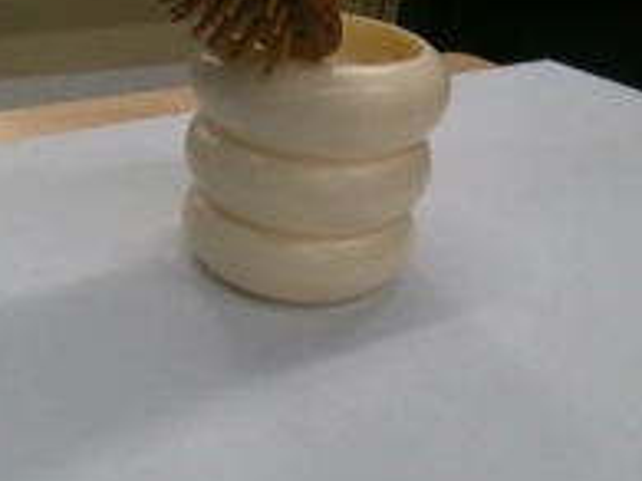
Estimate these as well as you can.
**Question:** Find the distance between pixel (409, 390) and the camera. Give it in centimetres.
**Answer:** 26.5

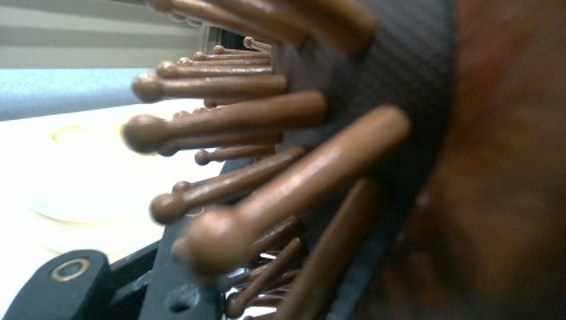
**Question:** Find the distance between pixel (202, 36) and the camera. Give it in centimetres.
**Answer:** 165.4

